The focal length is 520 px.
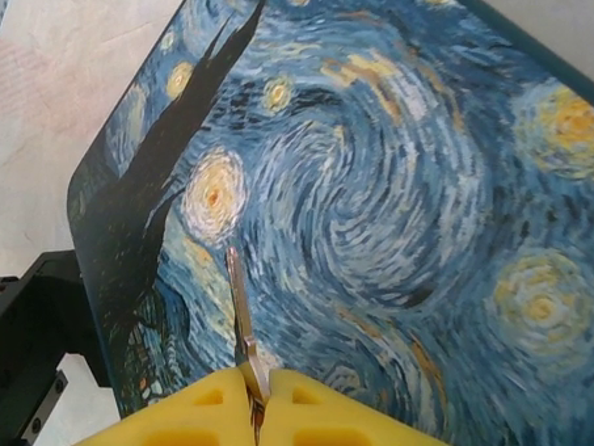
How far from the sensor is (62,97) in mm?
366

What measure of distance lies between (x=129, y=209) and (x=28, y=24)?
0.395m

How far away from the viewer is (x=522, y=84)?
81mm

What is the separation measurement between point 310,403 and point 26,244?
0.346m

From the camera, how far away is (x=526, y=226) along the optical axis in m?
0.078

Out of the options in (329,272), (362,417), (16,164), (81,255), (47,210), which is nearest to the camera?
(362,417)

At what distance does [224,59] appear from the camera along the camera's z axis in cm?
13.0

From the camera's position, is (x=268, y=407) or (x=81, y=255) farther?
(x=81, y=255)

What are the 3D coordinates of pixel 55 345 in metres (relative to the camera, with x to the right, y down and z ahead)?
(-0.096, 0.049, 0.197)

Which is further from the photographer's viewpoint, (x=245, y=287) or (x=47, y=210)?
(x=47, y=210)

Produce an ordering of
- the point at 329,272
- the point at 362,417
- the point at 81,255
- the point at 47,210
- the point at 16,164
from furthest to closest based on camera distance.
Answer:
the point at 16,164, the point at 47,210, the point at 81,255, the point at 329,272, the point at 362,417

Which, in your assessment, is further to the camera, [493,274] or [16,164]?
[16,164]

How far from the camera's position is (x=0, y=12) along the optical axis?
550mm

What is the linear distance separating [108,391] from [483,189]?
0.797 ft

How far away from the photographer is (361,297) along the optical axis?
0.307ft

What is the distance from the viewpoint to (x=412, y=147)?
9.2 centimetres

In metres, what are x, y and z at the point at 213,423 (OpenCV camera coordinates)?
(-0.012, 0.028, 0.073)

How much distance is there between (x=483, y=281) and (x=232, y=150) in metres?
0.066

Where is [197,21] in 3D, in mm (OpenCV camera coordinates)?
(-28, -57, 141)

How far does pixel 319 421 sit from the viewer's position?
74mm

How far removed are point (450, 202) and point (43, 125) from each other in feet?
1.228

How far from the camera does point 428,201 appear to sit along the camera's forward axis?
0.088 meters

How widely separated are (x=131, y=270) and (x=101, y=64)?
9.55 inches
